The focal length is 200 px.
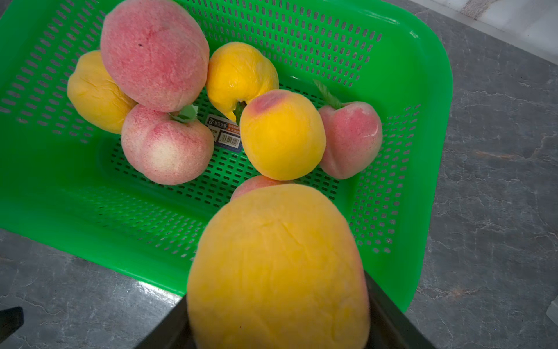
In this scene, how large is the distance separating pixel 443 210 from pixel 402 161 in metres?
0.132

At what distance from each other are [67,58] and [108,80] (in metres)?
0.057

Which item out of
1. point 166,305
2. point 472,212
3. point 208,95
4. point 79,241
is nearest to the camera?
point 79,241

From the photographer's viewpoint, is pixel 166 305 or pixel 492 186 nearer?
pixel 166 305

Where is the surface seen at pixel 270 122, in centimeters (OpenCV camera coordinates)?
(-0.9, -3.5, 15.1)

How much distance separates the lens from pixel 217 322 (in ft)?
0.210

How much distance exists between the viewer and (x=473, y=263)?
24.0 centimetres

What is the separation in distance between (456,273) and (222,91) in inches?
13.02

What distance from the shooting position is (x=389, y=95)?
0.704ft

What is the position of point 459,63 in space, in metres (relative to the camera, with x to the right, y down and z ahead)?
(0.260, -0.146, 0.287)

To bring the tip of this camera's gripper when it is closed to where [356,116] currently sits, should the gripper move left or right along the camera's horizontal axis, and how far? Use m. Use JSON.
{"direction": "right", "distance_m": 0.068}

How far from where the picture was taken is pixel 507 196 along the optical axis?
0.255 metres

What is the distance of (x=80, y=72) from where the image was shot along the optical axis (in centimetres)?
18.3

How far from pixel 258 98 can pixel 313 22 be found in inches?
3.97

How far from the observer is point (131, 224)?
0.169m

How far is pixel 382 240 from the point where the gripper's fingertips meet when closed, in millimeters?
113

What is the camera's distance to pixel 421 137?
16.6cm

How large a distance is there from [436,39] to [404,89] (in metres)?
0.043

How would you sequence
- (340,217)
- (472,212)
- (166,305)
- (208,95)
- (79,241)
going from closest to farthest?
(340,217) → (79,241) → (208,95) → (166,305) → (472,212)

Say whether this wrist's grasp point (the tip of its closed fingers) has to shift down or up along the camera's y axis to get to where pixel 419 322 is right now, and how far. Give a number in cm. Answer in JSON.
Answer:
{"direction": "down", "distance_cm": 11.3}

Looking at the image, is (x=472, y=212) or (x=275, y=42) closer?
(x=275, y=42)

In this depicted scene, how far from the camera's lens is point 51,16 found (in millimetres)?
178

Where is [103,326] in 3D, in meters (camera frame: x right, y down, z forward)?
(-0.199, 0.161, 0.218)

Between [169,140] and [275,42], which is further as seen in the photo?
[275,42]

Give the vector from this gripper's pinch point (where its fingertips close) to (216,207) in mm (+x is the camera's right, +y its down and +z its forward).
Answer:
(-79, -9, 142)

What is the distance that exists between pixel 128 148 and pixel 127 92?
1.95 inches

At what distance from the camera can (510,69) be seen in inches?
11.36
